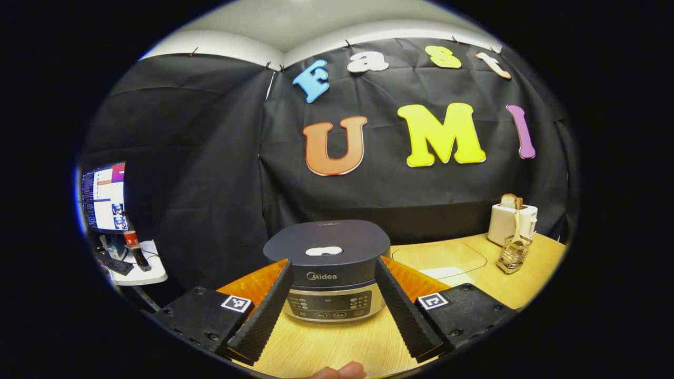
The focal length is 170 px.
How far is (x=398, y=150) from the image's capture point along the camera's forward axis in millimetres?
583

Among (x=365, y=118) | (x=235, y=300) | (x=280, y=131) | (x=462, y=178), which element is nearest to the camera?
(x=235, y=300)

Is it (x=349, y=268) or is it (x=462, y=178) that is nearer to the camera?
(x=349, y=268)

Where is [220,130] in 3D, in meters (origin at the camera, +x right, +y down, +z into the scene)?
(-0.586, -0.352, 0.644)

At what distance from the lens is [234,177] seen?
2.302ft

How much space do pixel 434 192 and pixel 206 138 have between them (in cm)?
104.0

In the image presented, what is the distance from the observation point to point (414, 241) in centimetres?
59.3

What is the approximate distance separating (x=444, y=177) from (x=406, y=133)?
235 mm

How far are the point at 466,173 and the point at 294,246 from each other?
613 mm

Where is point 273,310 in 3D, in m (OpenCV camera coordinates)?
(-0.040, 0.087, 0.075)

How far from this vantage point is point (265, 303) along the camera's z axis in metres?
0.070

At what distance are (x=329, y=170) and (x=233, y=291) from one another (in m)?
0.620

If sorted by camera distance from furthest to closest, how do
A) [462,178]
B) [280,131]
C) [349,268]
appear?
[280,131] → [462,178] → [349,268]

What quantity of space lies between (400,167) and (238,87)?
1.020 m

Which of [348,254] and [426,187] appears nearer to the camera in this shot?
[348,254]

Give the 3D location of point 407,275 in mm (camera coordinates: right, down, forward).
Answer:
(54, 73, 104)

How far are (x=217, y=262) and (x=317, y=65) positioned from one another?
132.8cm

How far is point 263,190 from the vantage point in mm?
792

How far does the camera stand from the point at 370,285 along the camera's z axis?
183 millimetres

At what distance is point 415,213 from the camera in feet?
1.862

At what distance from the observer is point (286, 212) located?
780 mm

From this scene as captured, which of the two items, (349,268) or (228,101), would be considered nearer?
(349,268)

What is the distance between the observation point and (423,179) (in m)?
0.551
